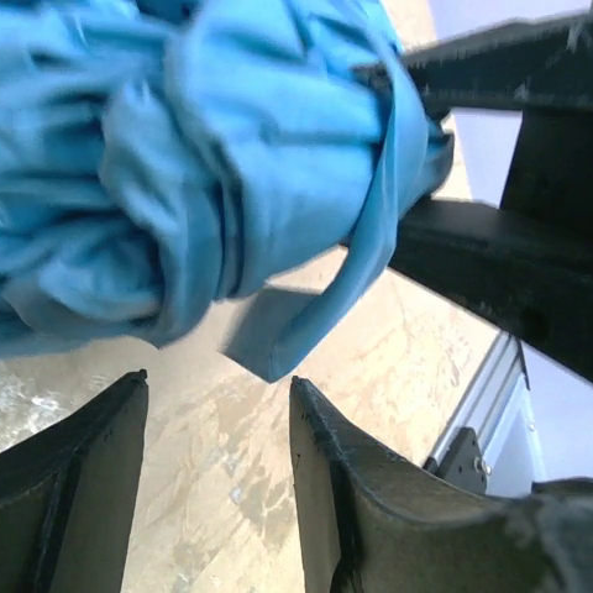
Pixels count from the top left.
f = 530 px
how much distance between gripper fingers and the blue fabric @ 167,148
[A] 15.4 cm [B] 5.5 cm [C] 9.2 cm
C
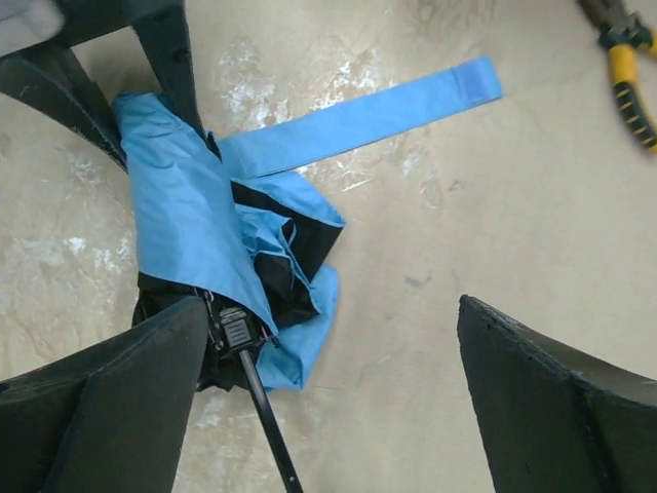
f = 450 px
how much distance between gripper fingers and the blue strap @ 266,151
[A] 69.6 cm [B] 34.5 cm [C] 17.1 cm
C
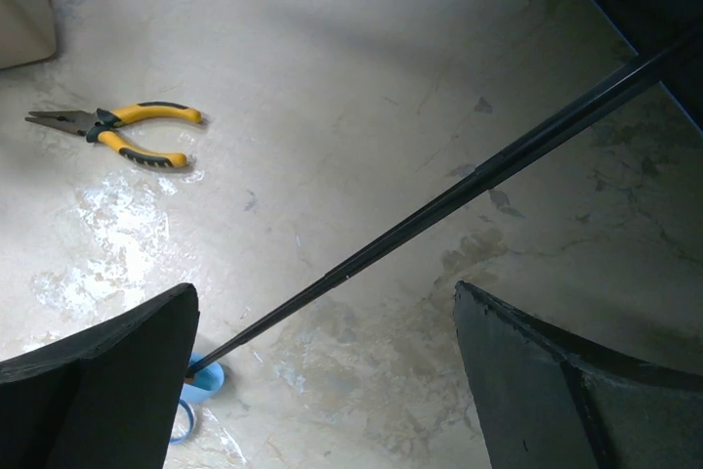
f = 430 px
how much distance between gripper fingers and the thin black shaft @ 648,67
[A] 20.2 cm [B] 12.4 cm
B
